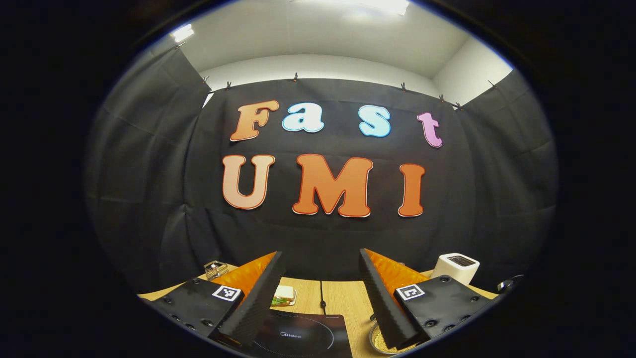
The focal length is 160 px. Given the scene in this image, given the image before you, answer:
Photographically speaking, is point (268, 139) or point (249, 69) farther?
point (249, 69)

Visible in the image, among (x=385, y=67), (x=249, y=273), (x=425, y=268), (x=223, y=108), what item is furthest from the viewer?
(x=385, y=67)

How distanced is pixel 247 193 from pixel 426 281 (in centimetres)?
81.9

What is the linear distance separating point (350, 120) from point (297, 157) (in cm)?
37.4

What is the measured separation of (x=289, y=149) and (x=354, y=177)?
35.6cm

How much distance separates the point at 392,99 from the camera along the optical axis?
827mm

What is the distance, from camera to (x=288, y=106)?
85.3cm

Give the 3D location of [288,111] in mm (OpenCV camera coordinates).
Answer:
(-168, -458, 840)

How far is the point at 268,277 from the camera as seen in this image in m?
0.09

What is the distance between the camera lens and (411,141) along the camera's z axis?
743mm

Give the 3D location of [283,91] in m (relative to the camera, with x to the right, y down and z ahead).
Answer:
(-0.222, -0.674, 0.892)

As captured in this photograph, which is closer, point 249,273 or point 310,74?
point 249,273

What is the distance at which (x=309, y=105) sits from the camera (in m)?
0.84

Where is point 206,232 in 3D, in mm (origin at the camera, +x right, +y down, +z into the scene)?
(-659, 354, 728)

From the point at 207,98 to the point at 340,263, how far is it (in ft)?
5.50

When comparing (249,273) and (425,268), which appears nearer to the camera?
(249,273)

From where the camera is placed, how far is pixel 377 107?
31.62 inches

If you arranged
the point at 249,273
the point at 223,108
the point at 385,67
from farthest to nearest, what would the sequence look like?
the point at 385,67 → the point at 223,108 → the point at 249,273

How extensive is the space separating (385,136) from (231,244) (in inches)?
42.63

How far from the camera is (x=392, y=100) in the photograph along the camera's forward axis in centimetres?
82.4

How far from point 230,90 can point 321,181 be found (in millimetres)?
1109

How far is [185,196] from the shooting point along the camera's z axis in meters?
0.69

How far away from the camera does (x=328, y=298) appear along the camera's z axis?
1.502 ft
